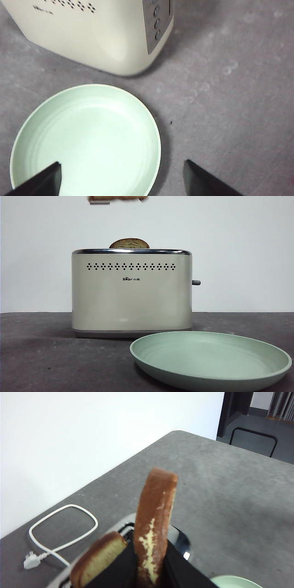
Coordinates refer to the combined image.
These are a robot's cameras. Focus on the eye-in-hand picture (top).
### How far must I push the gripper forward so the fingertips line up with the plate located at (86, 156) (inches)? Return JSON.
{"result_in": 7.9}

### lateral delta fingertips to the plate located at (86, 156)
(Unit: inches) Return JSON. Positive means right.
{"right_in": -1.9}

